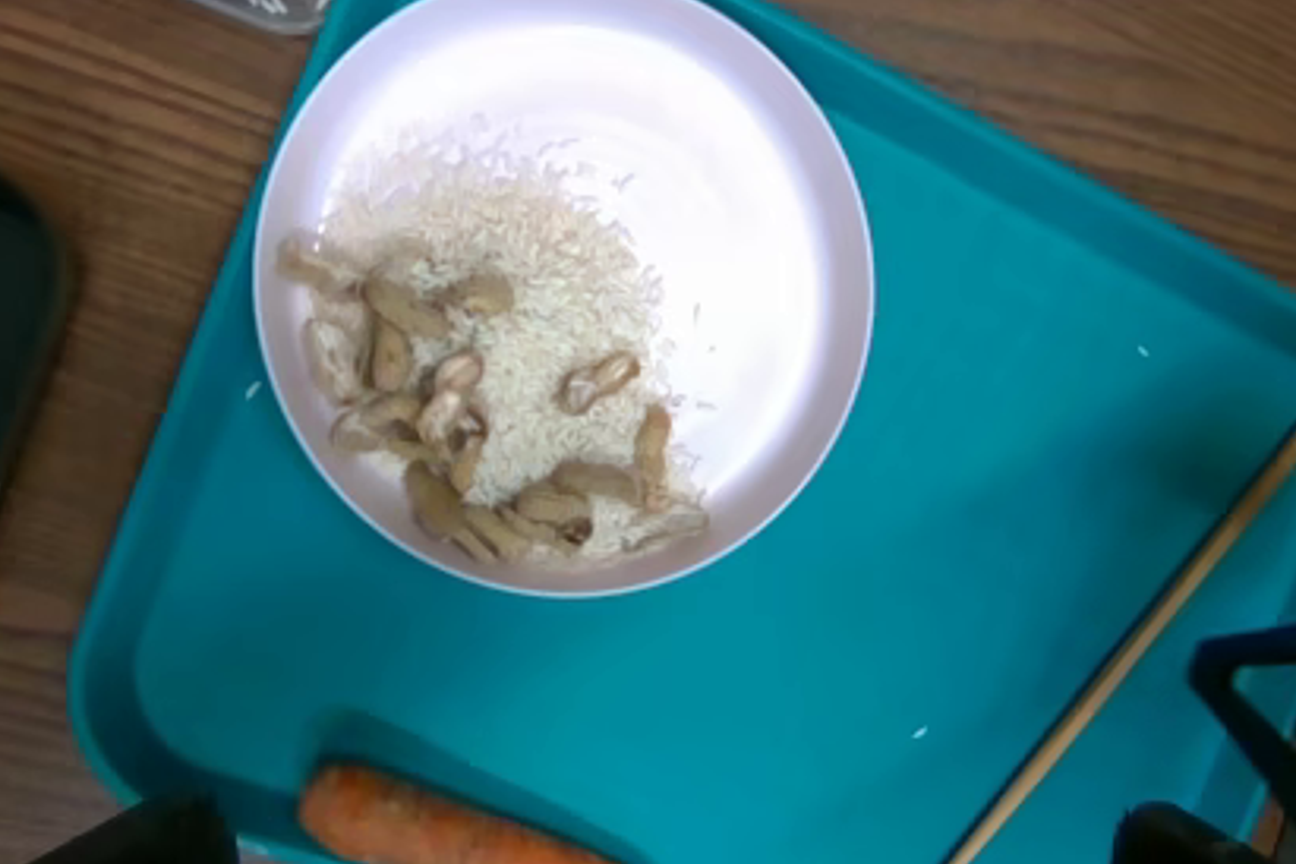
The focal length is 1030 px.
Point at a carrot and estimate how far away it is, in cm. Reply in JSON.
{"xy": [379, 821], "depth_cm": 30.9}
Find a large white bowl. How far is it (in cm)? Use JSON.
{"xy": [578, 55], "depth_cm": 30.9}
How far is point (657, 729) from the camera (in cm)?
35.0
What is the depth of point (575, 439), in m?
0.315
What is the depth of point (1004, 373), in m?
0.362
